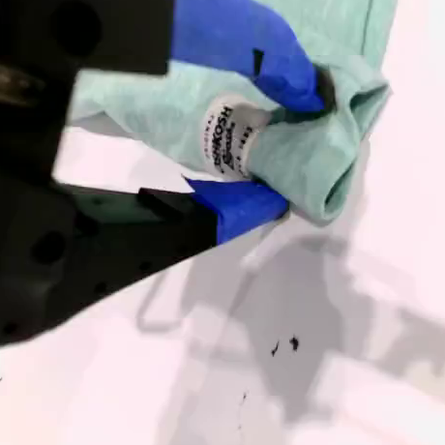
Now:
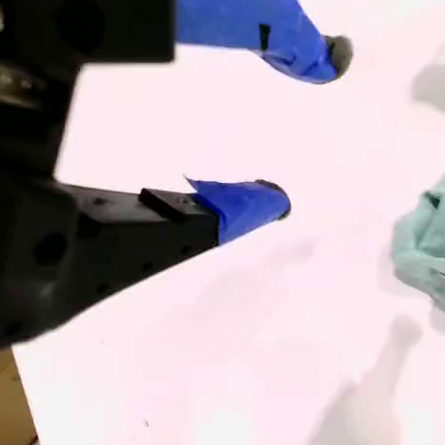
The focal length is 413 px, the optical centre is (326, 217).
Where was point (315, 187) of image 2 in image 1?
out of view
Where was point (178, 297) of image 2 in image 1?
out of view
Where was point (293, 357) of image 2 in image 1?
out of view
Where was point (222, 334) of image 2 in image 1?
out of view
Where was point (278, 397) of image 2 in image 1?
out of view
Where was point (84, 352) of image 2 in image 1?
out of view
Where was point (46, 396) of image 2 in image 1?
out of view
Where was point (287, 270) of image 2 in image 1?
out of view
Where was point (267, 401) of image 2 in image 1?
out of view
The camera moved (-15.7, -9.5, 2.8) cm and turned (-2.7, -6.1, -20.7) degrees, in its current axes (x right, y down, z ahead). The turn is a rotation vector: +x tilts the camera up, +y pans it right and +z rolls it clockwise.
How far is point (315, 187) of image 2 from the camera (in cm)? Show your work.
Match in image 1: out of view, so can't triangulate
Estimated depth ≈ 25.0 cm
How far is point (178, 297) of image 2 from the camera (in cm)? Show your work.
Match in image 1: out of view, so can't triangulate
Estimated depth ≈ 30.7 cm
